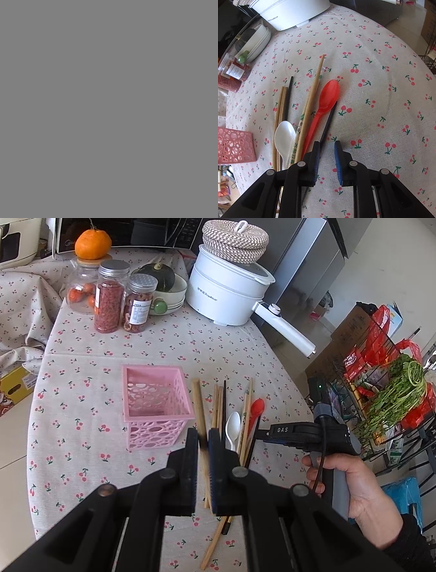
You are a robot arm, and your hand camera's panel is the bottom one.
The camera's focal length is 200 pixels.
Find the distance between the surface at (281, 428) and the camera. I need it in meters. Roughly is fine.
0.26
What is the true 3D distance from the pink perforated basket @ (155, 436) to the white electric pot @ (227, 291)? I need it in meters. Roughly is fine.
0.39
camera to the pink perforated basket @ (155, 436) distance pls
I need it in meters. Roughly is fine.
0.24
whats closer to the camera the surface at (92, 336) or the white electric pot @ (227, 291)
surface at (92, 336)
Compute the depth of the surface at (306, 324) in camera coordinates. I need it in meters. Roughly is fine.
2.04
